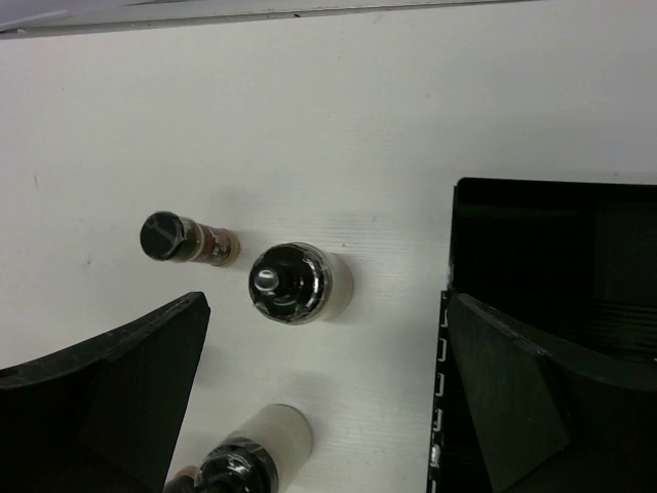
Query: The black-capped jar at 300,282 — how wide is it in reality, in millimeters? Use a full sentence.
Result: The width across the black-capped jar at 300,282 works out to 59 millimeters.
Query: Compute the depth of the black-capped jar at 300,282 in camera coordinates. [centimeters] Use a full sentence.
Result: In camera coordinates, the black-capped jar at 300,282 has a depth of 28.3 centimeters.
